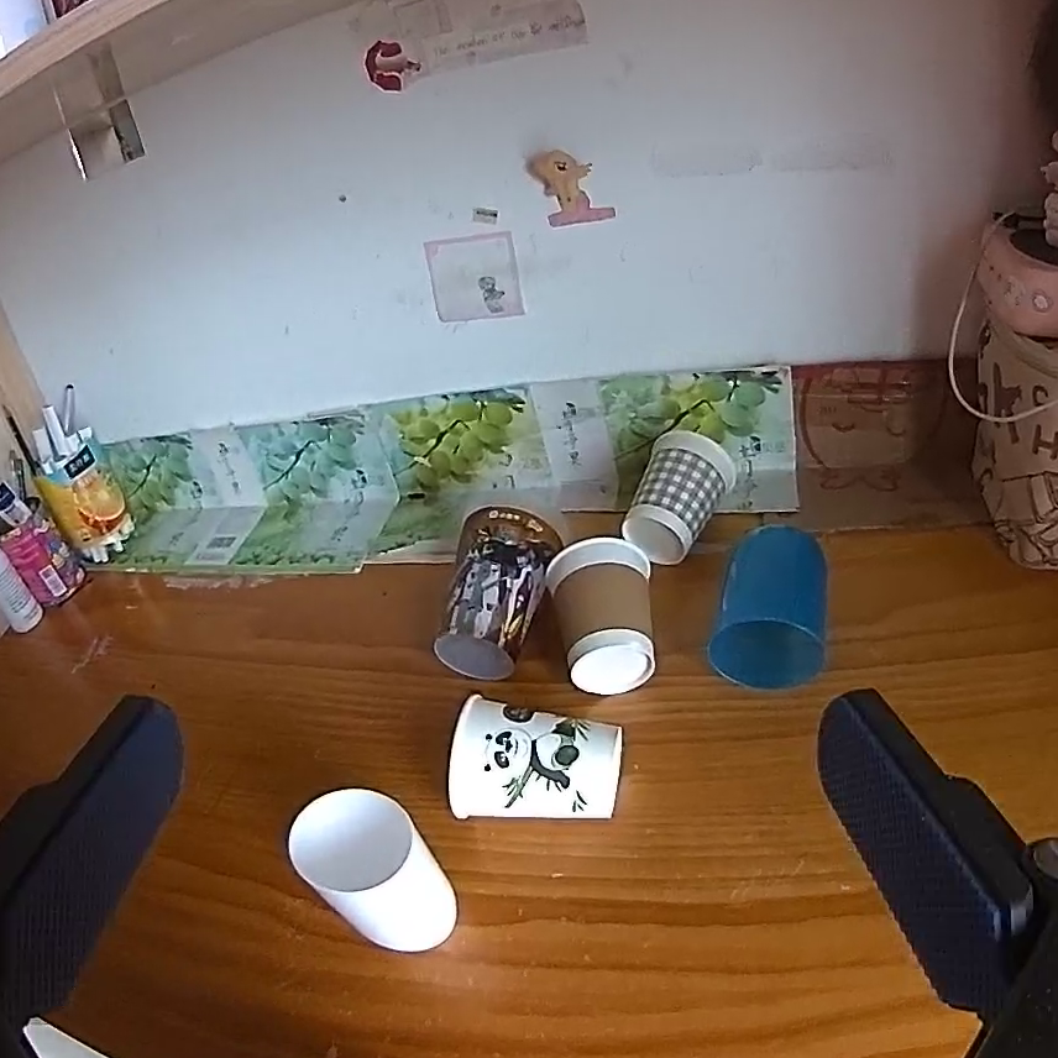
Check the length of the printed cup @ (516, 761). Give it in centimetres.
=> 8.9 cm
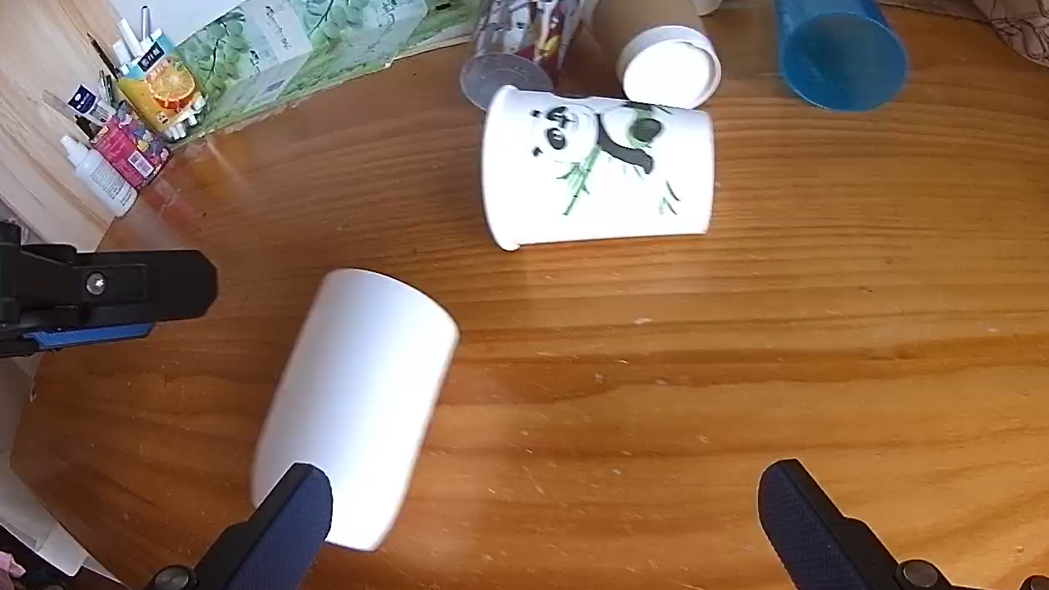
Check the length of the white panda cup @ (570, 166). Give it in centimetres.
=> 8.6 cm
